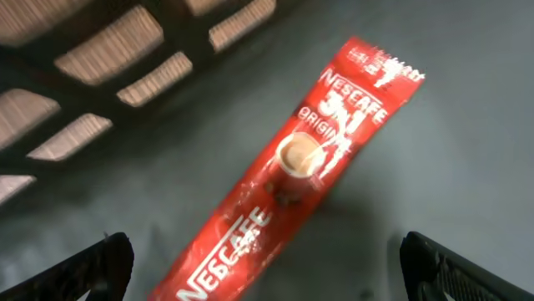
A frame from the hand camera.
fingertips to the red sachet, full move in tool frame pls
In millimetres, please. right 40, up 49, forward 35
